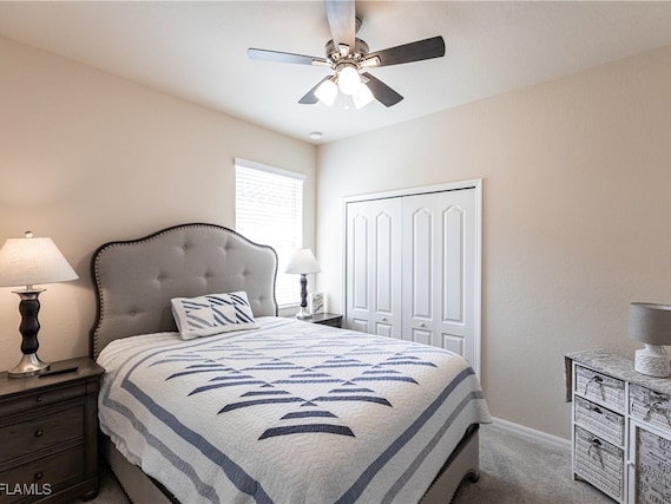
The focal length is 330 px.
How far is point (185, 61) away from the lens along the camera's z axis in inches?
93.8

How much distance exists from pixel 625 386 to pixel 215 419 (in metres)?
2.17

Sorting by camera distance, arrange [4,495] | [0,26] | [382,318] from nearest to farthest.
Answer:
[4,495] < [0,26] < [382,318]

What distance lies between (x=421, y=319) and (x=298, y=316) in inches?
49.6

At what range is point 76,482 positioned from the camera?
1922 mm

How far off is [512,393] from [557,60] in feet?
8.30

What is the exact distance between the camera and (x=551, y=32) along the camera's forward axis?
197 cm

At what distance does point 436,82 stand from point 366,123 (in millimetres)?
994

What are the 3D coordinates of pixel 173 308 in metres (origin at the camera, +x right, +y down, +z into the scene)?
(-1.23, 0.43, 2.60)

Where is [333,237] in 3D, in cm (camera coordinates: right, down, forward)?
(-2, -17, 404)

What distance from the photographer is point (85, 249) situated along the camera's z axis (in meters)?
2.44

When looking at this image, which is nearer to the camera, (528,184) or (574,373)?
(574,373)

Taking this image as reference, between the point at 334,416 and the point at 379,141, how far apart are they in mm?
2993

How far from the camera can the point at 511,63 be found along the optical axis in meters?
2.30

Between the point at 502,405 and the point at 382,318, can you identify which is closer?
the point at 502,405

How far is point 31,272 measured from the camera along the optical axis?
1.89 m

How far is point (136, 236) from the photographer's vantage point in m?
2.69

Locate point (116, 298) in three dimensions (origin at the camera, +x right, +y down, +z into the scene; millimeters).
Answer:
(-1563, 329, 2454)

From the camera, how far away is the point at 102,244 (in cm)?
251

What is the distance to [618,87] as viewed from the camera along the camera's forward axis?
2.22 m

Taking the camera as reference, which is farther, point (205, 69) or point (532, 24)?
point (205, 69)

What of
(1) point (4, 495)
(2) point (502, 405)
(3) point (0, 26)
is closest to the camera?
(1) point (4, 495)

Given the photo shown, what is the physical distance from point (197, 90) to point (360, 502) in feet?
9.84
